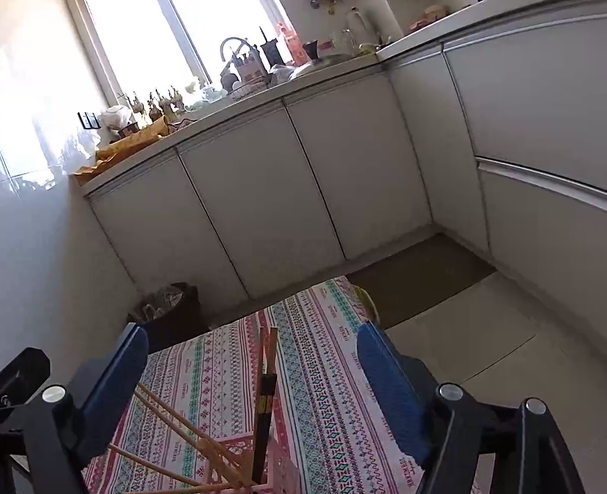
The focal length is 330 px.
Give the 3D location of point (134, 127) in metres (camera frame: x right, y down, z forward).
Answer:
(-0.878, -0.637, 1.471)

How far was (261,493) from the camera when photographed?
0.242 meters

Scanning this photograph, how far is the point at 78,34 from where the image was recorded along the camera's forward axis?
1277 mm

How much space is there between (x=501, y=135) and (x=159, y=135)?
108.0cm

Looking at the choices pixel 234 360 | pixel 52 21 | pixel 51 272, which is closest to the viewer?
pixel 234 360

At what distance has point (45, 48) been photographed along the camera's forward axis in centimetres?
90.7

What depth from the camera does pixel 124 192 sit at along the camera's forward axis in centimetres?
104.2

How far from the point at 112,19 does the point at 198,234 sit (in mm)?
1504

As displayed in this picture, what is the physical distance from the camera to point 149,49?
4.744ft

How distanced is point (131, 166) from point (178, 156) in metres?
0.179

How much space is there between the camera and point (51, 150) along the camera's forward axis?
0.864m

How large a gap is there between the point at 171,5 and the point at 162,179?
1.211 m

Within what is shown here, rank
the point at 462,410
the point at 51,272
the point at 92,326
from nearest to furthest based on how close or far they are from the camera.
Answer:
the point at 462,410
the point at 51,272
the point at 92,326

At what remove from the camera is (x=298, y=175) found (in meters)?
1.132

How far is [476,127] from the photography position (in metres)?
0.735

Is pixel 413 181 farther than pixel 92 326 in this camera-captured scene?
Yes

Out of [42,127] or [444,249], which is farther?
[444,249]

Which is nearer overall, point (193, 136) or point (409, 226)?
point (193, 136)

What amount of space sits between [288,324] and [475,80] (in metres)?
0.715

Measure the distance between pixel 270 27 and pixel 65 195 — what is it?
4.442 ft

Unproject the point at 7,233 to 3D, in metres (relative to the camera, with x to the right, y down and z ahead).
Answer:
(-0.742, -0.033, 0.569)

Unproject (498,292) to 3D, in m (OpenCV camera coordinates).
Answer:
(0.629, 0.143, 0.897)

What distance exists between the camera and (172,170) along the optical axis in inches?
41.36
